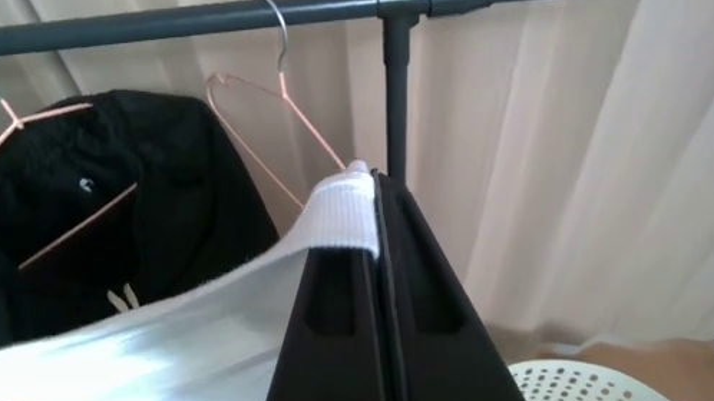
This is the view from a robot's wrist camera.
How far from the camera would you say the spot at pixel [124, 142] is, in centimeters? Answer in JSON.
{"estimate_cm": 53.6}
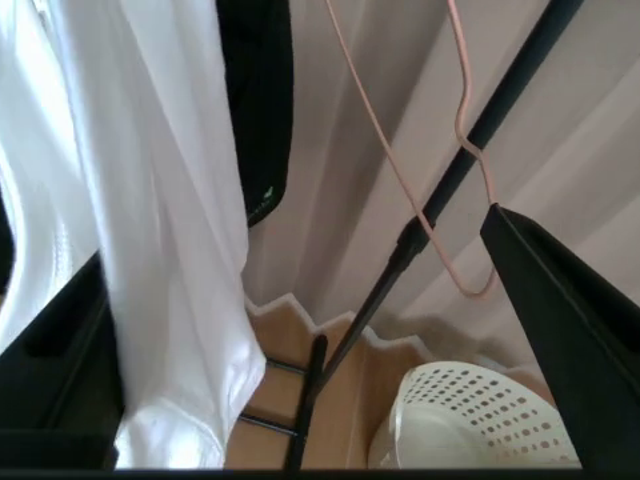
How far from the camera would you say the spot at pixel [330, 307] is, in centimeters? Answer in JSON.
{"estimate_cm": 125.9}
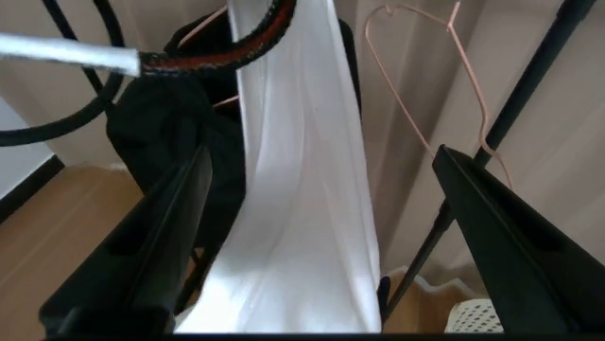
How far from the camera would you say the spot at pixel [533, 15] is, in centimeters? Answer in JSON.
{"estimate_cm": 49.7}
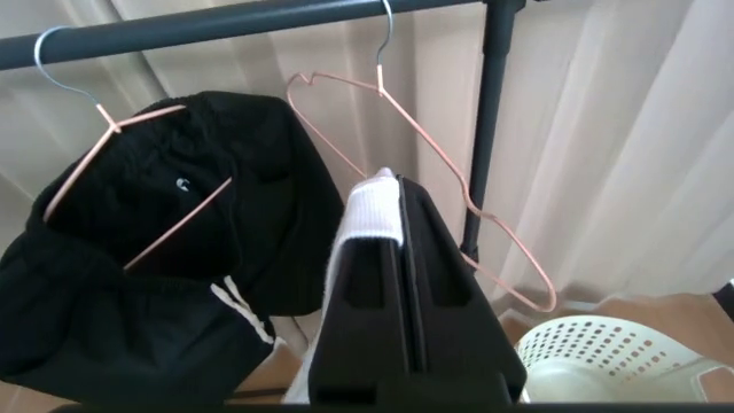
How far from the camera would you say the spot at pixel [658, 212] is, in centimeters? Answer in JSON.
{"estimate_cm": 93.8}
